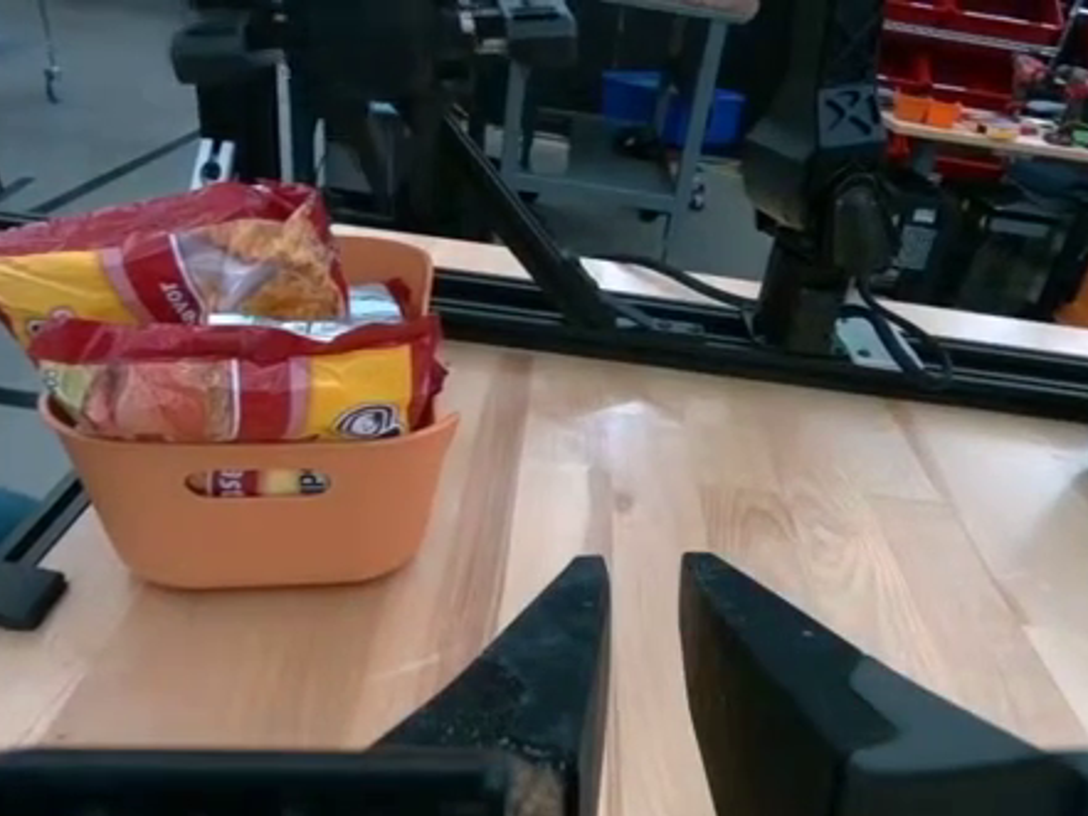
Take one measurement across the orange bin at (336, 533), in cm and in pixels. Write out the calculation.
Actual size ≈ 11.6 cm
Edges: (88, 492), (431, 506)
Size in the image = sqrt((431 - 88)^2 + (506 - 492)^2) = 343 px
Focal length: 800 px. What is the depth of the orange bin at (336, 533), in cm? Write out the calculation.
Depth = focal length * actual size / size in the image = 800 * 11.6 / 343 = 27.1 cm
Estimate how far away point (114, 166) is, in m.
3.137
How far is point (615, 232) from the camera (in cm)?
308.6
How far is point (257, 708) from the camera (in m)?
0.269
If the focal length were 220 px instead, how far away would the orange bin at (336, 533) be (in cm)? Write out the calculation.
Depth = focal length * actual size / size in the image = 220 * 11.6 / 343 = 7.4 cm
